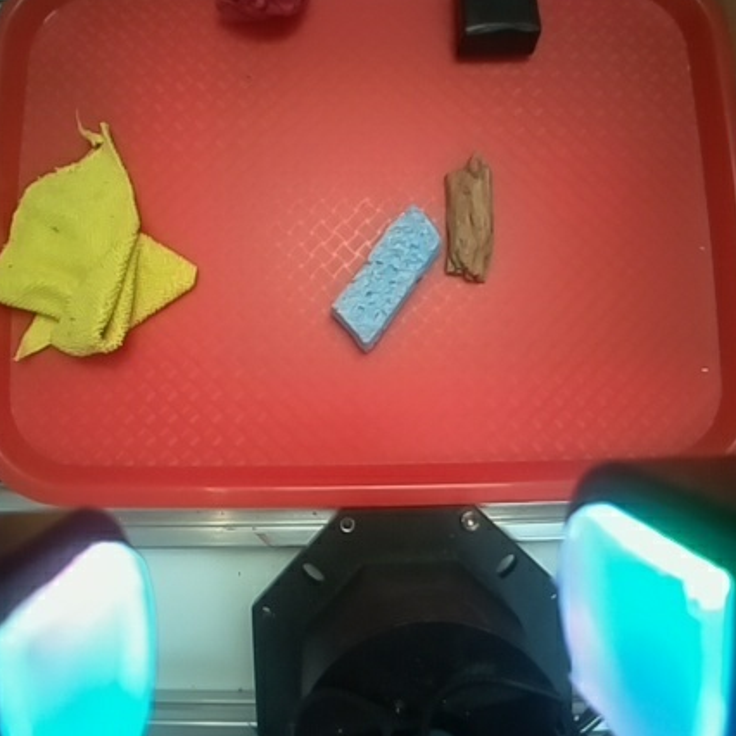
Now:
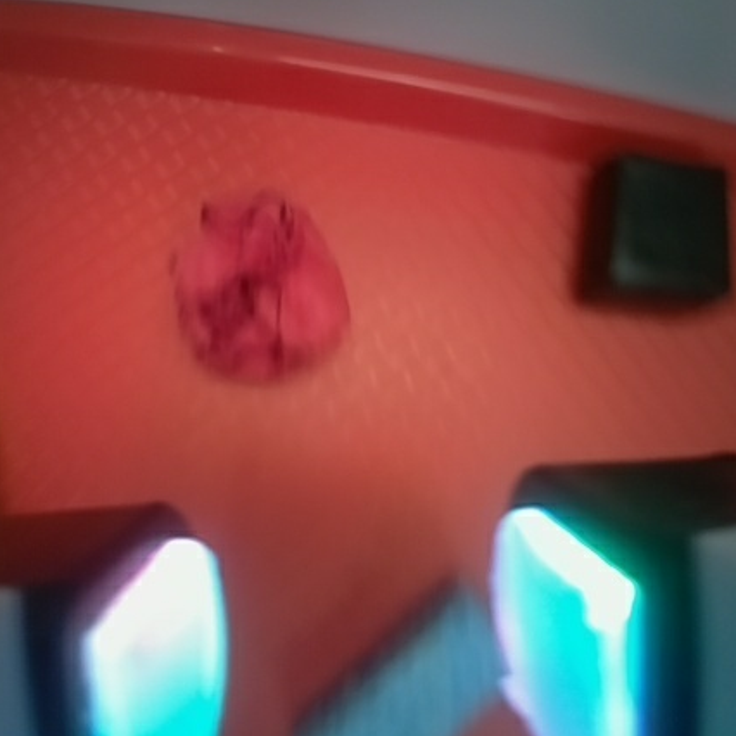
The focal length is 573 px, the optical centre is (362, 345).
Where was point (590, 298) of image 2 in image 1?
[465, 56]
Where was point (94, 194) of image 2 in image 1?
[167, 49]
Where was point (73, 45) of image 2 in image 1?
out of view
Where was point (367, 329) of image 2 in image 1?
[336, 94]
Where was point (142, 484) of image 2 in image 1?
[223, 197]
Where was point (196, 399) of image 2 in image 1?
[245, 147]
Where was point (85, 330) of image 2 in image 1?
[176, 121]
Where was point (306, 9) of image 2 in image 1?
out of view
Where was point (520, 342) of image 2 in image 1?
[428, 88]
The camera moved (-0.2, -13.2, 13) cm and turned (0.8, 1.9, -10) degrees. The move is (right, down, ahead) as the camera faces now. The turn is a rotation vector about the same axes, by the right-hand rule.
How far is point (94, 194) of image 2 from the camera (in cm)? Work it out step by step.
Match in image 1: (167, 49)
Lens distortion: too large to triangulate
Estimated depth: about 18.5 cm
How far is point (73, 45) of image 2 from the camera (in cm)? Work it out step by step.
Match in image 1: out of view, so can't triangulate
Estimated depth: about 18.2 cm
